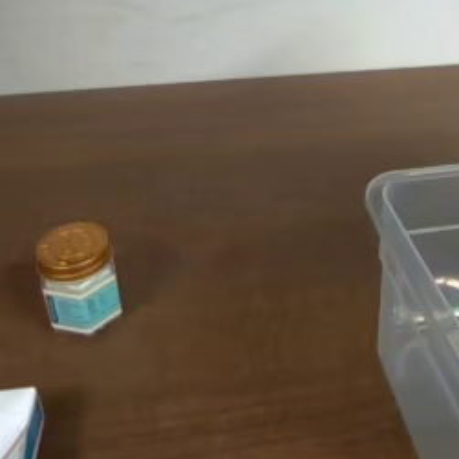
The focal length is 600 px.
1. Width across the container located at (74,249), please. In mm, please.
Approximately 37 mm.
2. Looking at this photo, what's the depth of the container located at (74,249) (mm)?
311 mm or so.
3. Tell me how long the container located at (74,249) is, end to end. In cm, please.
6 cm.
